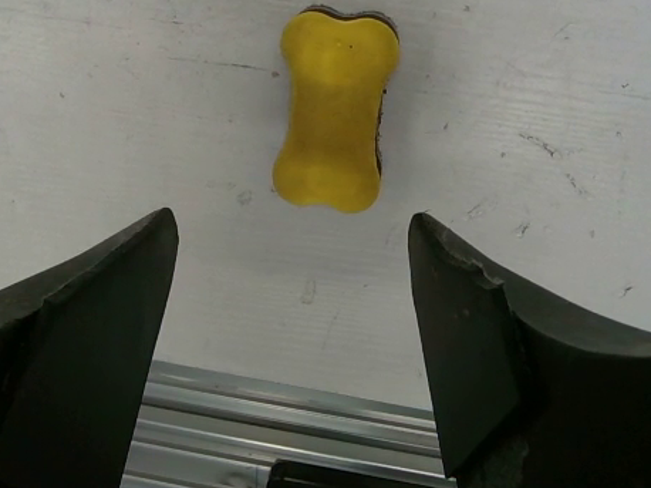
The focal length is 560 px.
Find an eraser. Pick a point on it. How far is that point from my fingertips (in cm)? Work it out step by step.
Where the fingertips would meet: pixel (290, 224), depth ≈ 14.9 cm
Eraser: pixel (337, 108), depth ≈ 19.5 cm
Ahead = object depth - fingertip depth = 19.5 - 14.9 = 4.6 cm
Right of the fingertips ≈ 1.4 cm
Down from the fingertips ≈ -3.5 cm
Distance = sqrt(ahead^2 + right^2 + down^2) = sqrt(4.6^2 + 1.4^2 + (-3.5)^2) = 5.9 cm
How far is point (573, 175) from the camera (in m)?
0.212
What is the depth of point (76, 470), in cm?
9.1
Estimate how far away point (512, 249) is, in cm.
22.8
